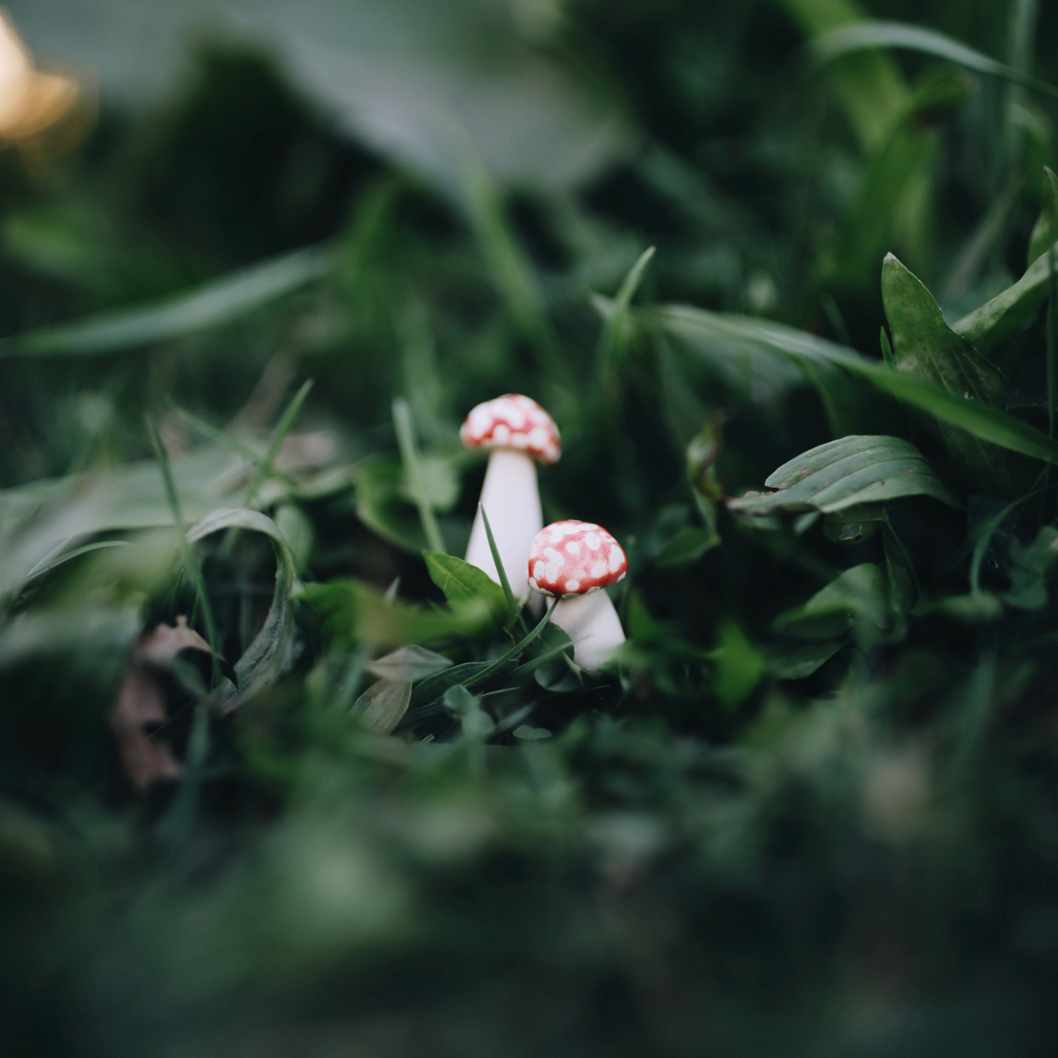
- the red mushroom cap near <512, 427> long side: 15 millimetres
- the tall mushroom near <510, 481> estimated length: 31 millimetres
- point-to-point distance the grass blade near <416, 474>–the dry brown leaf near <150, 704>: 49 millimetres
